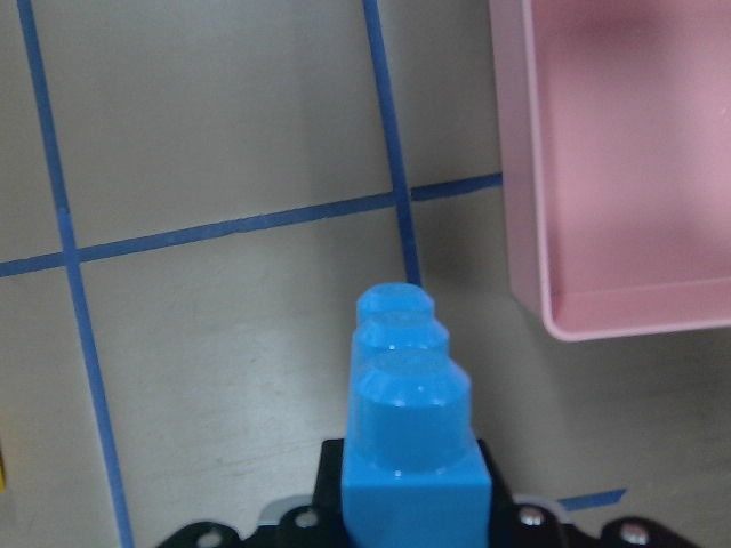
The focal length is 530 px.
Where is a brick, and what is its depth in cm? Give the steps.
Pixel: (407, 435)
Edges: (347, 415), (471, 415)
Apparent span = 471 - 347 = 124 px
Physical span: about 3.1 cm
Depth = focal length * physical span / apparent span = 530 * 3.1 / 124 = 13.2 cm
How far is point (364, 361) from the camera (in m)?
0.148
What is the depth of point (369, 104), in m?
0.367
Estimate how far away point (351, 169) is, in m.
0.370
